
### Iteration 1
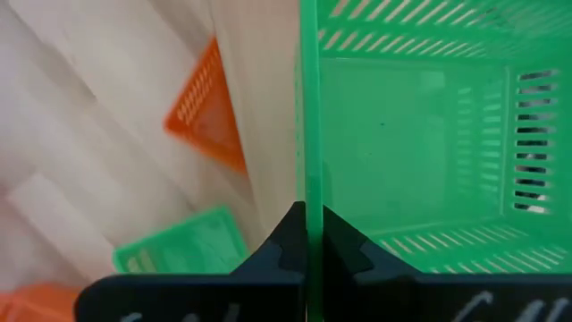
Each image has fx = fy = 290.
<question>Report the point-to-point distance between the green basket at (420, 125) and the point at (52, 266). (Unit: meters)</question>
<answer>0.382</answer>
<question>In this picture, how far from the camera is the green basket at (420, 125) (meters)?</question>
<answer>0.220</answer>
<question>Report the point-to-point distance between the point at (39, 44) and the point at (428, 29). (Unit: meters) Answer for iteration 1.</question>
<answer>0.366</answer>
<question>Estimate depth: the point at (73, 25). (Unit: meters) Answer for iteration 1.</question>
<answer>0.303</answer>

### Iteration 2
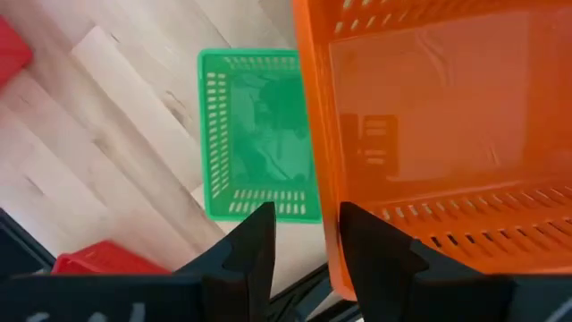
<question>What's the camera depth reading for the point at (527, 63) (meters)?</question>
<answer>0.179</answer>
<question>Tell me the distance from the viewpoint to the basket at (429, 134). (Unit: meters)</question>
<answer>0.188</answer>

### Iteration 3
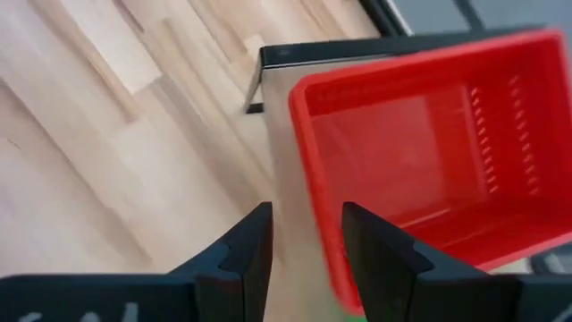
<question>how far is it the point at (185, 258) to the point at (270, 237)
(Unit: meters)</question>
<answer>0.276</answer>

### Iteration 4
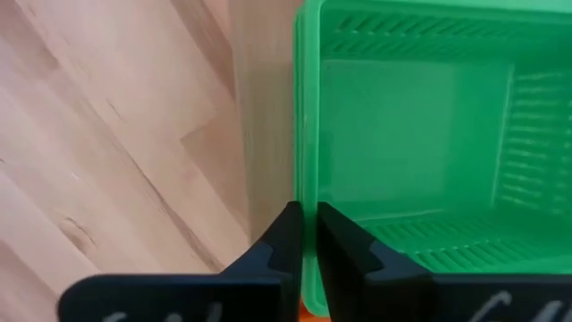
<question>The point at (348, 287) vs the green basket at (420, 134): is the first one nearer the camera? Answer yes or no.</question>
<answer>Yes</answer>
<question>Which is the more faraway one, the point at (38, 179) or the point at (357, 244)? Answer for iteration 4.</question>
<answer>point at (38, 179)</answer>
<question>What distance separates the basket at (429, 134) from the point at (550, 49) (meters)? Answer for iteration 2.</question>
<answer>0.087</answer>
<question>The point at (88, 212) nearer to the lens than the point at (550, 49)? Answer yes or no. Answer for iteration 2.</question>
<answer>No</answer>
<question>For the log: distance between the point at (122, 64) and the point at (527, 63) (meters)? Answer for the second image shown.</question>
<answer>0.340</answer>
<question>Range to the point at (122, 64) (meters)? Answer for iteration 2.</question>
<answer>0.295</answer>
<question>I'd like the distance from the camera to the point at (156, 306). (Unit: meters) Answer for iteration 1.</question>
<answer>0.035</answer>
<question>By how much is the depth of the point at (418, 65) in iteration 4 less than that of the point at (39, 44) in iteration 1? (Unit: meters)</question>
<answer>0.091</answer>
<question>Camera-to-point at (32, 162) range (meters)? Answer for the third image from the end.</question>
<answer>0.324</answer>
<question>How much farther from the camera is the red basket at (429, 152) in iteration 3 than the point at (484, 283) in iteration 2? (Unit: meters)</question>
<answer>0.172</answer>
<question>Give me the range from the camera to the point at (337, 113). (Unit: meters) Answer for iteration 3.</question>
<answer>0.197</answer>
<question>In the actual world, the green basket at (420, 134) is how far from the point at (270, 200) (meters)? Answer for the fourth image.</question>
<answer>0.174</answer>
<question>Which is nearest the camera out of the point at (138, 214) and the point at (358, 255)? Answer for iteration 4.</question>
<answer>point at (358, 255)</answer>
